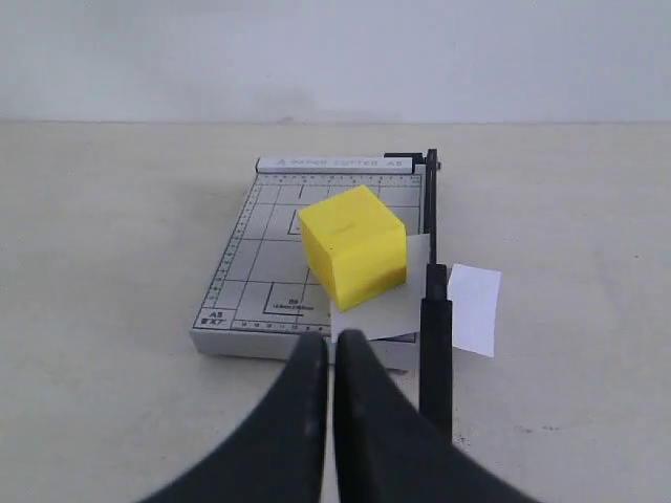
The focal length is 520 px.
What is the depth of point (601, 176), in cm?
54.2
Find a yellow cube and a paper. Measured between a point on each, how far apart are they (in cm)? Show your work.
Yellow cube: at (352, 235), depth: about 37.0 cm
Paper: at (472, 287), depth: about 39.6 cm
Gap in the image plane: about 10.1 cm
Depth gap = 39.6 - 37.0 = 2.6 cm
Distance = sqrt(gap in the image plane^2 + depth gap^2) = sqrt(10.1^2 + 2.6^2) = 10.4 cm
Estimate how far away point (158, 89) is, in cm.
68.7
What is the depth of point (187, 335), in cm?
44.6
